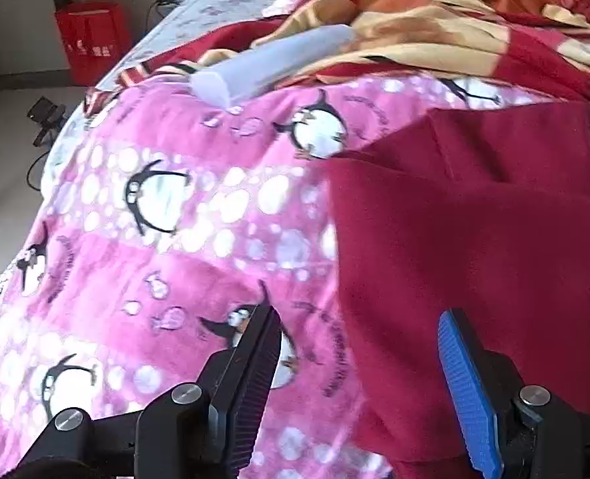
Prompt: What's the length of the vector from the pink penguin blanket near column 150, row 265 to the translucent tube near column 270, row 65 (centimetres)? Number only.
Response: 17.4

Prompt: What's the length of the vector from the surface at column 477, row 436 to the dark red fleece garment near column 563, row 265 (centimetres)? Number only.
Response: 13.4

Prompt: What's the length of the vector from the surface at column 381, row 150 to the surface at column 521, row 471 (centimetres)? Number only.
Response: 18.5

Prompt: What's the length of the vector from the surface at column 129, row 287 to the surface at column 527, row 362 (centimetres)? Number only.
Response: 21.4

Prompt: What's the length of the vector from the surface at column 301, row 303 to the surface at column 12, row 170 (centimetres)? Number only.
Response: 139.5

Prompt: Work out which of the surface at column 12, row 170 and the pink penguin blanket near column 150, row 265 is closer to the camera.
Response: pink penguin blanket near column 150, row 265

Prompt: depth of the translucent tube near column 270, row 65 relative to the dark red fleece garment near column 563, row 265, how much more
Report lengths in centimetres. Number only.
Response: 13.0

